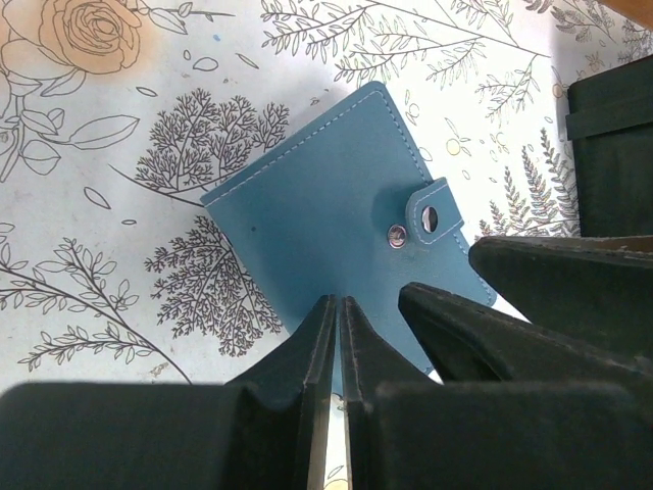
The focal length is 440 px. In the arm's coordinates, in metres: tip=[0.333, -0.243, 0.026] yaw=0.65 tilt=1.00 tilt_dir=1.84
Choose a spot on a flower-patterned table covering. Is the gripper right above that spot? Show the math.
Flower-patterned table covering: at (98, 104)
Where the gripper would land: (338, 304)
Error right in the picture ~ -0.072 m
Error up in the picture ~ 0.062 m
Picture right, in the arm's axes = (cos(yaw), sin(yaw)) = (cos(0.65), sin(0.65)) = (0.796, 0.605)
Picture up, in the arm's axes = (-sin(yaw), cos(yaw)) = (-0.605, 0.796)
Move = error right * picture right + error up * picture up = -0.072 * (0.796, 0.605) + 0.062 * (-0.605, 0.796) = (-0.095, 0.006) m
Target = tip + move = (0.333, -0.243) + (-0.095, 0.006) = (0.238, -0.237) m
Distance to move = sqrt((-0.095)**2 + 0.006**2) = 0.095 m
Lined up (within 0.02 m)? 0.095 >= 0.02, so no
